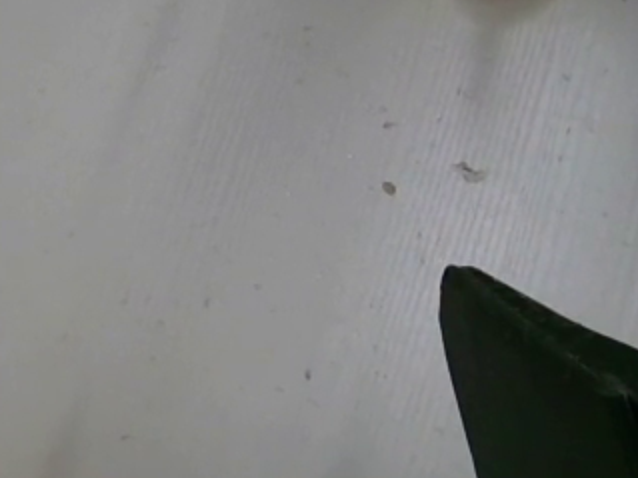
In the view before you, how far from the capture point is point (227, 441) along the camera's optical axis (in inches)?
10.65

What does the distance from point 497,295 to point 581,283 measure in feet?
0.434

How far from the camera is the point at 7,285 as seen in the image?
1.061ft

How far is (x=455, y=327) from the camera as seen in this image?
0.147m

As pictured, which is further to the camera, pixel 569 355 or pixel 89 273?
pixel 89 273

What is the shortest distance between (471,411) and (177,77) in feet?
0.752

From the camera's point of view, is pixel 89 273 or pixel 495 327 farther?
pixel 89 273

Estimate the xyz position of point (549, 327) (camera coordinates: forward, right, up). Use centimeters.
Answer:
(11.2, 3.1, -1.2)

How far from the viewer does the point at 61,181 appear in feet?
1.085

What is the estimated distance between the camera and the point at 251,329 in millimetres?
280

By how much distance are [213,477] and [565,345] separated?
0.189 meters

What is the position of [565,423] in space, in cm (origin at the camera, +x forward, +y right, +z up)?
(10.0, 3.0, -2.2)

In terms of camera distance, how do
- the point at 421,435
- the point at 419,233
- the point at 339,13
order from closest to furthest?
1. the point at 421,435
2. the point at 419,233
3. the point at 339,13

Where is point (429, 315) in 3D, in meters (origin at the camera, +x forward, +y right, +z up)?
(0.261, 0.035, -0.024)

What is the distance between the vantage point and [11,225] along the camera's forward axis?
332mm

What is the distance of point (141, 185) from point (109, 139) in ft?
0.099

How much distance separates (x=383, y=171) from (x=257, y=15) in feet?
0.307

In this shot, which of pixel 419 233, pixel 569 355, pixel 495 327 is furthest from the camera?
pixel 419 233

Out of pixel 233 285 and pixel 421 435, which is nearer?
pixel 421 435

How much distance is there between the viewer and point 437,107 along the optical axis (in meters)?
0.282

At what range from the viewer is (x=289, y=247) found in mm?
285

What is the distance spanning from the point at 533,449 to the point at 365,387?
0.500 ft

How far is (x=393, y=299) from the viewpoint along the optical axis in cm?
26.6
